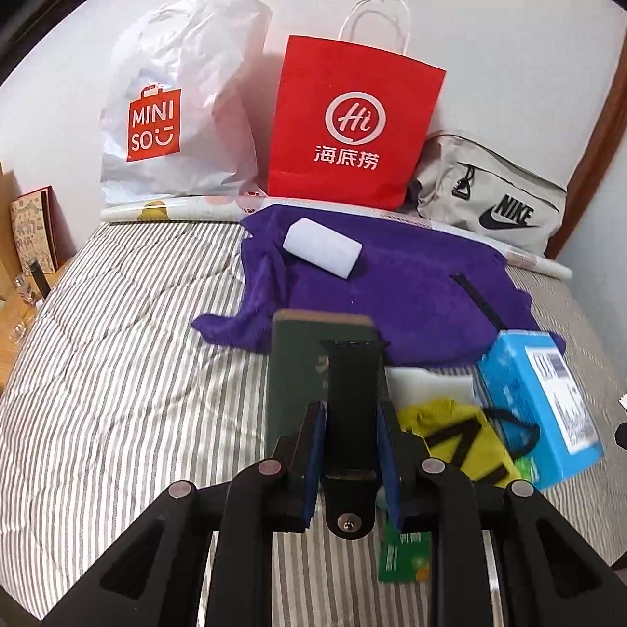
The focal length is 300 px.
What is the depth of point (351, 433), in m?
0.112
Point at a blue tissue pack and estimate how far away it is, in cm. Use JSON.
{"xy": [524, 373], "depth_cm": 23.6}
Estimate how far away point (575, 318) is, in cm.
45.5
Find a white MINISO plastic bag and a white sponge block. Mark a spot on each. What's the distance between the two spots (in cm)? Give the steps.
White MINISO plastic bag: pixel (175, 127), depth: about 25.0 cm
White sponge block: pixel (318, 244), depth: about 30.8 cm
Gap across the image: about 24.0 cm
Depth gap = 30.8 - 25.0 = 5.8 cm
Distance = sqrt(gap across the image^2 + depth gap^2) = sqrt(24.0^2 + 5.8^2) = 24.7 cm
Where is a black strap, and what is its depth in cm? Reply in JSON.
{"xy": [459, 277], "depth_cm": 40.1}
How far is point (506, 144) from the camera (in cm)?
47.9
